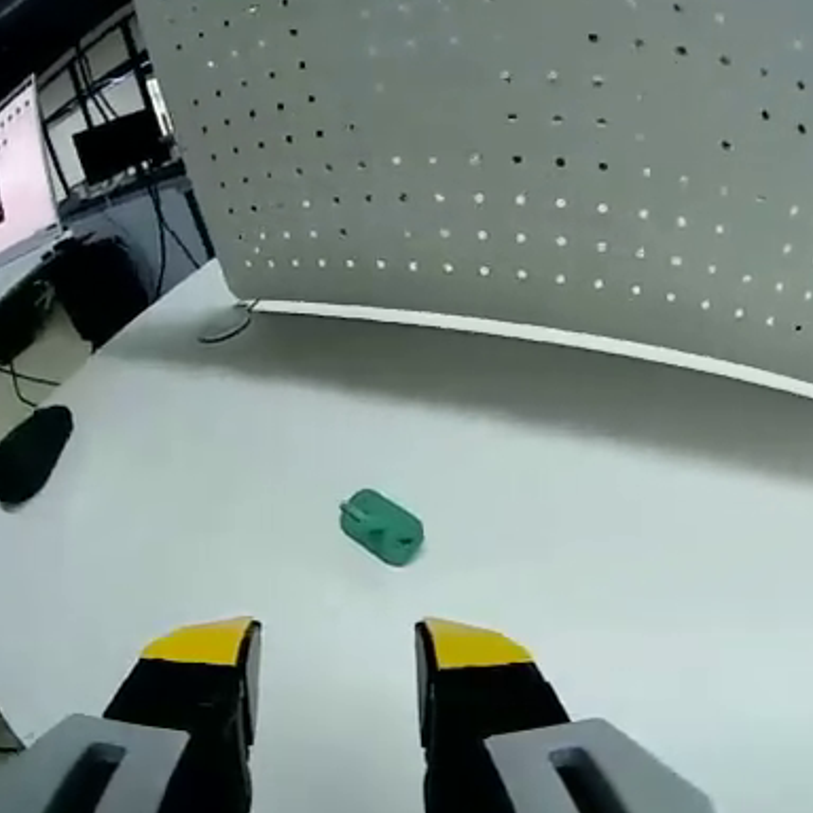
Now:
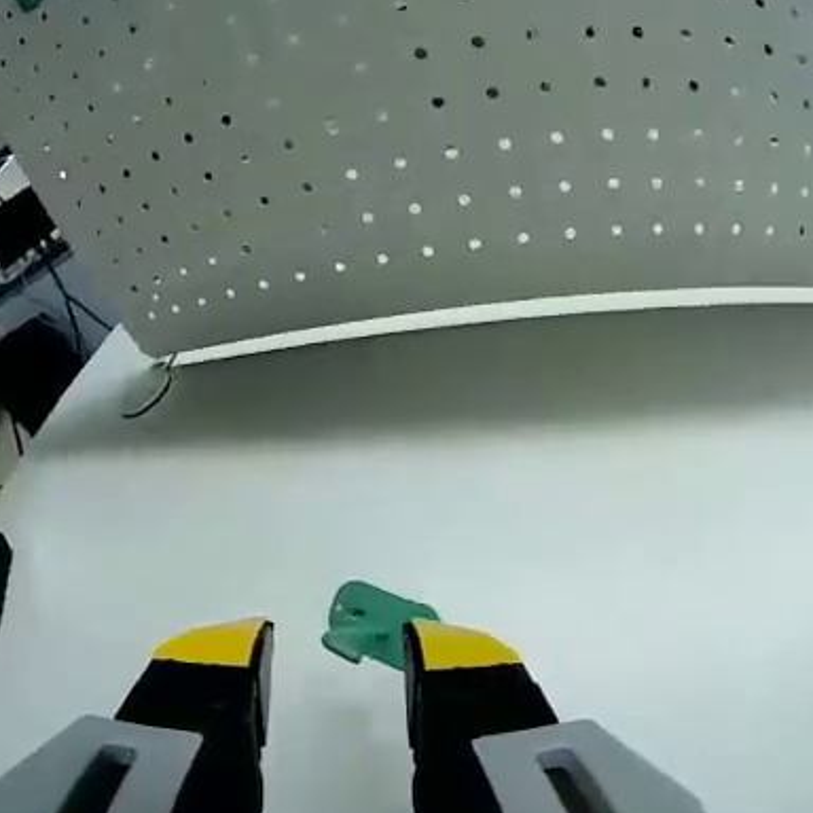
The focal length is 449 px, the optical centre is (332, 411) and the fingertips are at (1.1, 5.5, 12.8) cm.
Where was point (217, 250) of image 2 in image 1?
[318, 226]
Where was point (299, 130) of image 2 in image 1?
[406, 152]
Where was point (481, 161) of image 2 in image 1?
[540, 212]
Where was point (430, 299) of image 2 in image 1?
[480, 309]
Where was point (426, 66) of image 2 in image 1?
[514, 129]
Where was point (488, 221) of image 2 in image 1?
[535, 259]
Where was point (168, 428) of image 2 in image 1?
[239, 360]
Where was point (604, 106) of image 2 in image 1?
[646, 192]
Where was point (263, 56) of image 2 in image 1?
[389, 87]
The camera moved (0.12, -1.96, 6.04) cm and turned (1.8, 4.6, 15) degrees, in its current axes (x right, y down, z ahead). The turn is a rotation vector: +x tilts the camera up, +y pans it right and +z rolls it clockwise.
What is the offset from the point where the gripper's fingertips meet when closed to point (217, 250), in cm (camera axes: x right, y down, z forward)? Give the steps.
In image 1: (318, 226)
Lens distortion: too large to triangulate
Depth: about 25.7 cm
Right of the camera: about -7.1 cm
Down from the camera: about -9.9 cm
From the fingertips = (right, down, depth) - fingertips = (-7.1, -9.9, 25.7) - (1.1, 5.5, 12.8) = (-8.2, -15.4, 12.9) cm
Would the fingertips close on that exact spot? no
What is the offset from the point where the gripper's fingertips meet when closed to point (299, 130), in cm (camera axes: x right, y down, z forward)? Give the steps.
In image 1: (406, 152)
Lens distortion: too large to triangulate
Depth: about 19.0 cm
Right of the camera: about -1.6 cm
Down from the camera: about -14.0 cm
From the fingertips = (right, down, depth) - fingertips = (-1.6, -14.0, 19.0) - (1.1, 5.5, 12.8) = (-2.7, -19.5, 6.2) cm
Would the fingertips close on that exact spot? no
